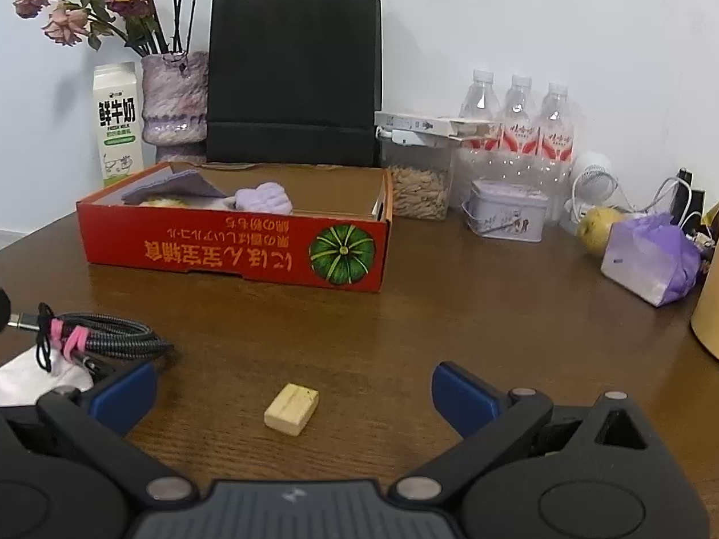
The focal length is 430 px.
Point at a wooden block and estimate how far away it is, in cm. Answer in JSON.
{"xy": [290, 409], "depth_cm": 23.4}
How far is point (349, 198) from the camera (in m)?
0.582
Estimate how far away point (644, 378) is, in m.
0.250
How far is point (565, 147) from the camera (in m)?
0.528
